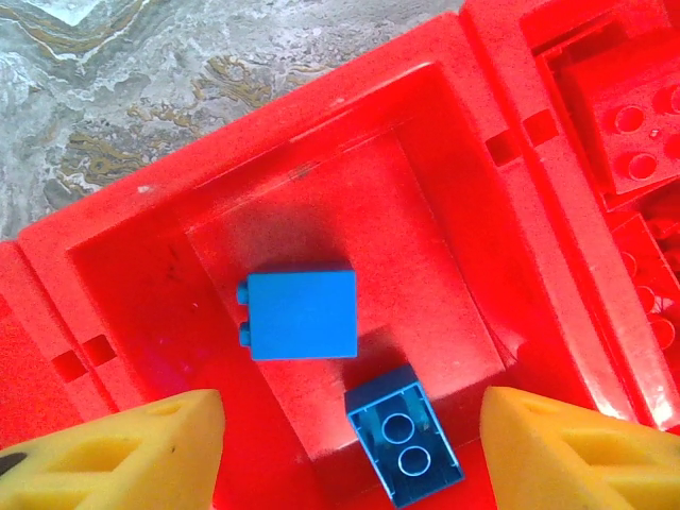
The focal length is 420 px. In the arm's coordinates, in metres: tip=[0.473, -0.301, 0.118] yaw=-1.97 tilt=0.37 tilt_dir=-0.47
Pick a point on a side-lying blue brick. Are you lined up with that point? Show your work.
Side-lying blue brick: at (300, 315)
Where the gripper would land: (346, 341)
Gap right in the picture ≈ -0.016 m
Gap up in the picture ≈ 0.010 m
Picture right, in the arm's axes = (cos(yaw), sin(yaw)) = (cos(-1.97), sin(-1.97)) = (-0.389, -0.921)
Picture up, in the arm's axes = (-sin(yaw), cos(yaw)) = (0.921, -0.389)
Move = gap right × picture right + gap up × picture up = -0.016 × (-0.389, -0.921) + 0.010 × (0.921, -0.389) = (0.015, 0.011) m
New position = tip + move = (0.473, -0.301) + (0.015, 0.011) = (0.488, -0.290) m
Distance to move = √(0.015² + 0.011²) = 0.019 m
Lined up (within 0.02 m)? 0.019 < 0.02, so yes
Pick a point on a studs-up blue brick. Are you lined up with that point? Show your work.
Studs-up blue brick: at (404, 446)
Where the gripper would land: (346, 341)
Gap right in the picture ≈ 0.023 m
Gap up in the picture ≈ -0.049 m
Picture right, in the arm's axes = (cos(yaw), sin(yaw)) = (cos(-1.97), sin(-1.97)) = (-0.389, -0.921)
Picture up, in the arm's axes = (-sin(yaw), cos(yaw)) = (0.921, -0.389)
Move = gap right × picture right + gap up × picture up = 0.023 × (-0.389, -0.921) + (-0.049) × (0.921, -0.389) = (-0.054, -0.002) m
New position = tip + move = (0.473, -0.301) + (-0.054, -0.002) = (0.419, -0.303) m
Distance to move = √((-0.054)² + (-0.002)²) = 0.054 m
Lined up (within 0.02 m)? 0.054 ≥ 0.02, so no
